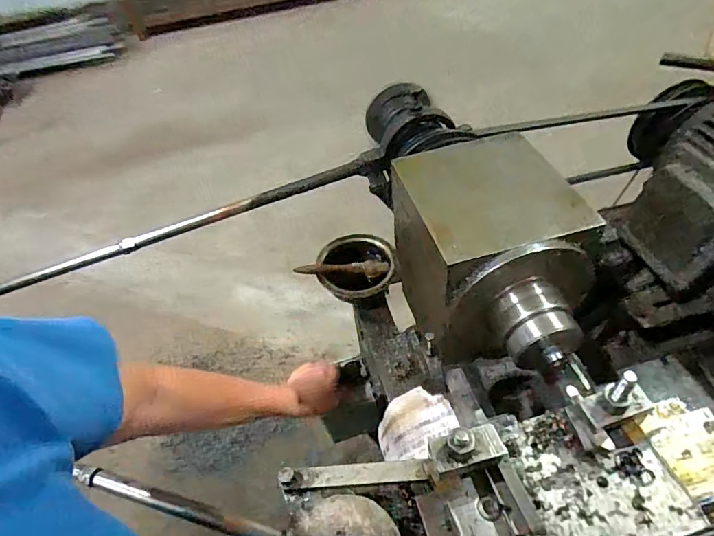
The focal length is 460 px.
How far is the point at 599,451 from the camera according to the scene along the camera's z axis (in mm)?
376

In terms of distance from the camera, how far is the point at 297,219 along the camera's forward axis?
71.50 inches

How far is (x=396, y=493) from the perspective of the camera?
0.42 m

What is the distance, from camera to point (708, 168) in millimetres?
512

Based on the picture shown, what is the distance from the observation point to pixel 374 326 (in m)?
0.74

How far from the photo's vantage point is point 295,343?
159.1cm

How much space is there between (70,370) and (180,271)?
5.190 ft

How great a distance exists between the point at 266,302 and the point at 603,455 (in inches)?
60.13

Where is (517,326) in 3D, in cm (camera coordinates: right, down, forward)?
(14.7, 5.3, 41.9)

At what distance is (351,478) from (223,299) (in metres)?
1.50

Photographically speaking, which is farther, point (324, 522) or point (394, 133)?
point (394, 133)

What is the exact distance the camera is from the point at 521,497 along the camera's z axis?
0.34 m

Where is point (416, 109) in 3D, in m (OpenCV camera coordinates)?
(0.081, -0.216, 0.626)

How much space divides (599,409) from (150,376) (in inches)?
15.28

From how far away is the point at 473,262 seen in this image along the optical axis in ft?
1.36

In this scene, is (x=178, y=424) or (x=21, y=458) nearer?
(x=21, y=458)

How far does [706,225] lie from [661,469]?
28.2 centimetres

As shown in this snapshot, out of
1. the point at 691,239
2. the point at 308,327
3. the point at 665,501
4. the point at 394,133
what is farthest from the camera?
the point at 308,327

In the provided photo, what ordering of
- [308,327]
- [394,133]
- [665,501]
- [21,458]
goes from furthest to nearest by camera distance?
1. [308,327]
2. [394,133]
3. [665,501]
4. [21,458]

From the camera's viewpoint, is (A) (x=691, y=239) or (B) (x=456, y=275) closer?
(B) (x=456, y=275)

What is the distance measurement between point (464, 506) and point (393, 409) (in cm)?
27.8

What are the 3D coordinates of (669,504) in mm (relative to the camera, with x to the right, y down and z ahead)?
(237, 178, 348)

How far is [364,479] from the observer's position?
403 millimetres
